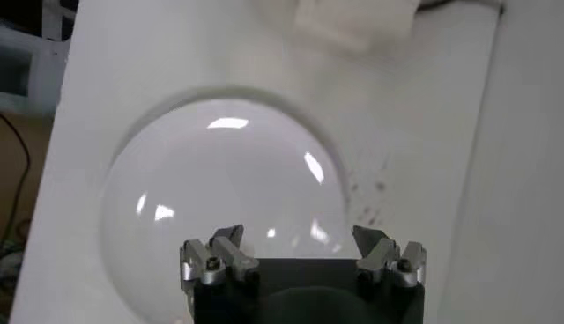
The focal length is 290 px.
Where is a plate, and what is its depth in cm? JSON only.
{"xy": [204, 176], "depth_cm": 38.3}
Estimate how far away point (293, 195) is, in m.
0.407
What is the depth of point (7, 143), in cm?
84.3
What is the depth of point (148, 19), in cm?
36.5
